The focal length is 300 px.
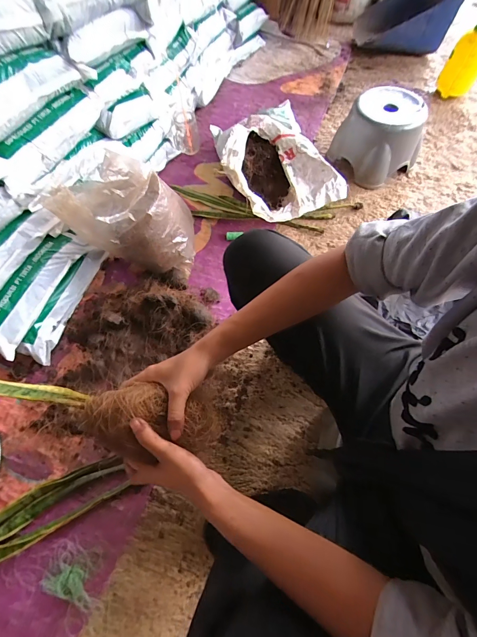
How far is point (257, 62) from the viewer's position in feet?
4.190

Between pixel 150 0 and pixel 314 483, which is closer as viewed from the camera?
pixel 314 483

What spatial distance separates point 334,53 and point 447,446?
1.582m

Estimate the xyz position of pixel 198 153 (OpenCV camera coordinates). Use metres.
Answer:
(-0.140, -0.583, 1.072)

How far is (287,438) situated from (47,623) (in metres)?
0.537

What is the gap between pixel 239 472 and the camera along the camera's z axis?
641mm

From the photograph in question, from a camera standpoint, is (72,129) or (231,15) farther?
(231,15)

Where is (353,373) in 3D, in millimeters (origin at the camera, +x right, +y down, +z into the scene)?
(166, 79, 438)

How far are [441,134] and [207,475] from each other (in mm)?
1325

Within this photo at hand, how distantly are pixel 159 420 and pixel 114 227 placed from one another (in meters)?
0.501

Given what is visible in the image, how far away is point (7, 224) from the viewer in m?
0.642

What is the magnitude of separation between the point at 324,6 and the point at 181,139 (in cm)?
89.9

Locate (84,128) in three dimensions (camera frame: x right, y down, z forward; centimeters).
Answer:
(-37.0, -45.4, 72.9)

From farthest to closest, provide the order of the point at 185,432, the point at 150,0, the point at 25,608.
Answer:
1. the point at 150,0
2. the point at 25,608
3. the point at 185,432

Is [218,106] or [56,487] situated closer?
[56,487]

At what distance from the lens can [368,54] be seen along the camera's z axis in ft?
4.138

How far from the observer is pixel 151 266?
31.52 inches

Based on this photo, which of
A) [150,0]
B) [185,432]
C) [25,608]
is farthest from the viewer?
[150,0]

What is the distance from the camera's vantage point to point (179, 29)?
0.974m

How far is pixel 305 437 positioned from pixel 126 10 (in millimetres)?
1119

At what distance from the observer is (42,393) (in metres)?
0.374

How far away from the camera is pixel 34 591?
1.814 ft

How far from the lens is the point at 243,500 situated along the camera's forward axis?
13.05 inches
